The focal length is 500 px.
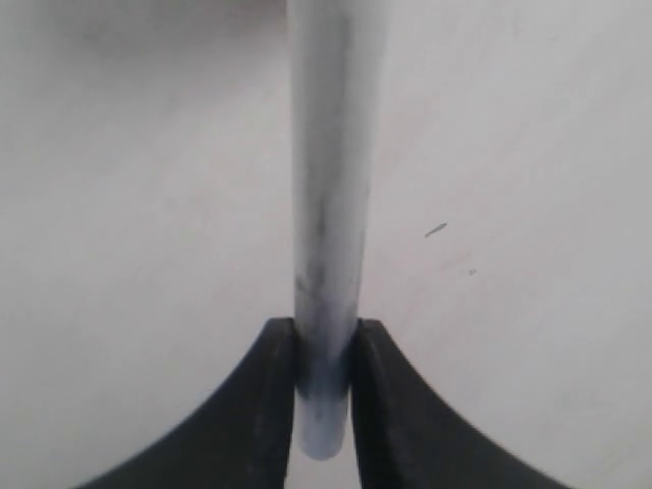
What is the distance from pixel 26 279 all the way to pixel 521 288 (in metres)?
0.275

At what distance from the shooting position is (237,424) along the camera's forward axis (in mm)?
73

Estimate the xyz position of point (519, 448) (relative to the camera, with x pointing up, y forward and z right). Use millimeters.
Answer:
(-136, 303, 116)

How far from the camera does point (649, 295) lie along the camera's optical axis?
0.283 meters

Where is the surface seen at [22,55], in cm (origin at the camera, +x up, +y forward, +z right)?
(8.5, 25.8, -15.4)

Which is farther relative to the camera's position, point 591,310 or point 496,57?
point 591,310

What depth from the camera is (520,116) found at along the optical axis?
26.3cm

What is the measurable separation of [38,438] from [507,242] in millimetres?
297

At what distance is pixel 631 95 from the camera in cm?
26.1

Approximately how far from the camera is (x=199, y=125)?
26.5cm

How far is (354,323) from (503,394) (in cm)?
22.2

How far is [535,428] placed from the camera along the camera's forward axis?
30.0 cm

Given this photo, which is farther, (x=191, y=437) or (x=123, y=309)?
(x=123, y=309)

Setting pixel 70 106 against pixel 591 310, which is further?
pixel 591 310

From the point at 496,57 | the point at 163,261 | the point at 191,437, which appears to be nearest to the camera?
the point at 191,437

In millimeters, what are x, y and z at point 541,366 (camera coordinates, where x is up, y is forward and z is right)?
(-83, 292, 125)

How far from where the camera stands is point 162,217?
0.900 feet

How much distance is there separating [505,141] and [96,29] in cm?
21.8

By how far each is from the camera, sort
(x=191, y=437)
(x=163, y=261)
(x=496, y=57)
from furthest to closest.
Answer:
(x=163, y=261), (x=496, y=57), (x=191, y=437)

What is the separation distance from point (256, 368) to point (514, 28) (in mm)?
233

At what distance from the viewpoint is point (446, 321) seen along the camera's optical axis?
28.6cm

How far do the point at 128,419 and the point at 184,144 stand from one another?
16.6 cm

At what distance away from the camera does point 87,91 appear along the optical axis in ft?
0.858
